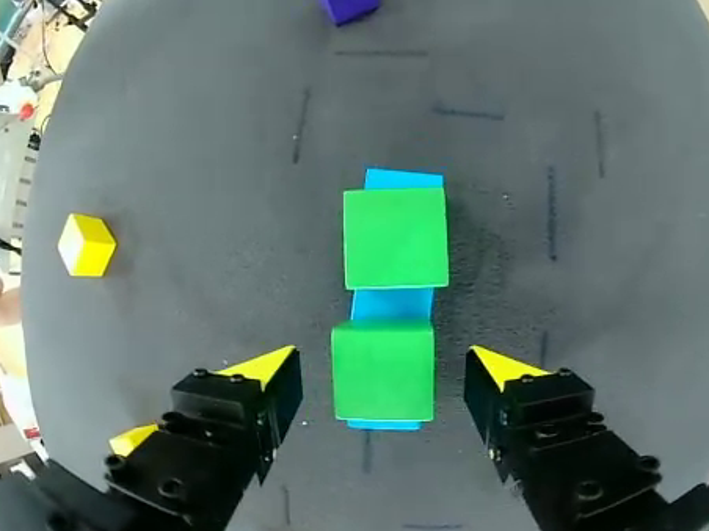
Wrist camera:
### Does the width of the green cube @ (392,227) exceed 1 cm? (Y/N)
Y.

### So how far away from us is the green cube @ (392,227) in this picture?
9.7 cm.

